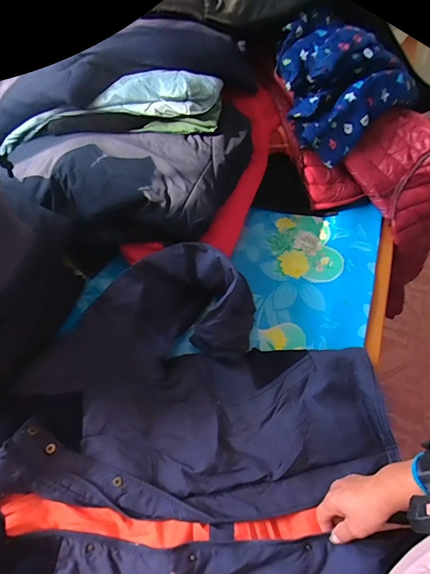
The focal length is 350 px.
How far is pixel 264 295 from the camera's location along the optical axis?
0.74m

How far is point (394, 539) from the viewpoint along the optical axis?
1.634 feet

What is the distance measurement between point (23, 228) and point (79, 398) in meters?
0.29

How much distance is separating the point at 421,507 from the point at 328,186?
0.64 meters

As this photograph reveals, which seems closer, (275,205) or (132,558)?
(132,558)

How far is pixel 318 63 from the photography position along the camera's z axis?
2.412ft

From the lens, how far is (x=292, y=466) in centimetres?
55.6

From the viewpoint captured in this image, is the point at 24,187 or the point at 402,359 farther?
the point at 402,359

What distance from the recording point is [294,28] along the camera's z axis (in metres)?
0.76

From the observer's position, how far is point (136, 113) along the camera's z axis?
663mm

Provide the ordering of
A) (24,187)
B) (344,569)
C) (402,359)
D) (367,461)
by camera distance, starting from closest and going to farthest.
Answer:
1. (344,569)
2. (367,461)
3. (24,187)
4. (402,359)

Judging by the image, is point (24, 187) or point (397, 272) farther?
point (397, 272)

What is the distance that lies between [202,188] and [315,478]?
519mm

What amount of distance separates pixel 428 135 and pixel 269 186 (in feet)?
1.20

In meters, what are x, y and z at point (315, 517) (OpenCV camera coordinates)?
(0.148, 0.339, 0.517)

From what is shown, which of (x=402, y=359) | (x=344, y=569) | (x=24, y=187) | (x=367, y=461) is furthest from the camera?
(x=402, y=359)

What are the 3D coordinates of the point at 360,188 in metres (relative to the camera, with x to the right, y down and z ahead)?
(0.339, -0.228, 0.822)

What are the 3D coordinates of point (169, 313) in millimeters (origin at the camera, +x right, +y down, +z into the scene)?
(-86, 50, 658)

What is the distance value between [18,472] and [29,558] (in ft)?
0.39

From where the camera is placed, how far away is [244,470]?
21.63 inches

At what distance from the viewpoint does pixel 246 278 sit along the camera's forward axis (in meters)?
0.75

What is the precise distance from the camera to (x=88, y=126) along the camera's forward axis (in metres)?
0.67

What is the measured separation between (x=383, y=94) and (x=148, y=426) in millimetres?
820
